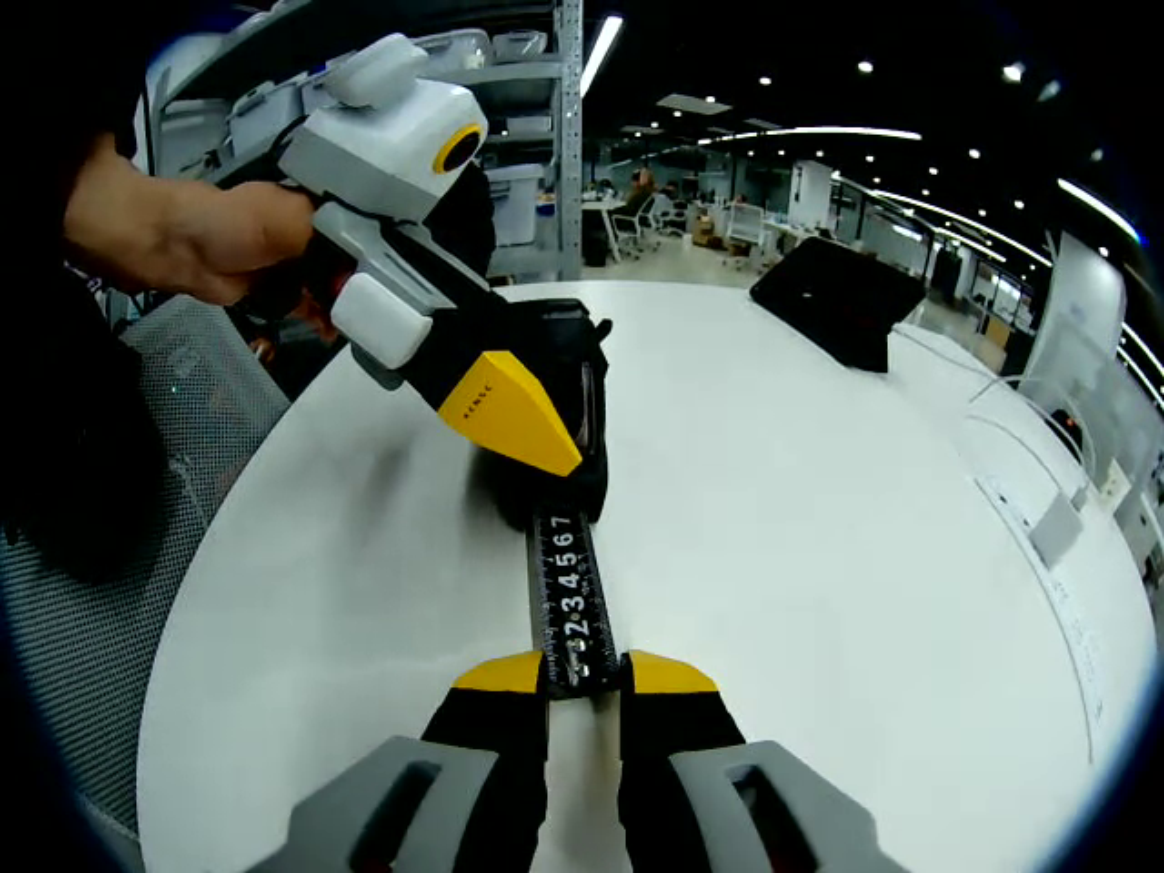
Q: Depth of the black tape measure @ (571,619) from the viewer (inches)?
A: roughly 4.7 in
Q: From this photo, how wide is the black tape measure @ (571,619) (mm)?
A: roughly 23 mm
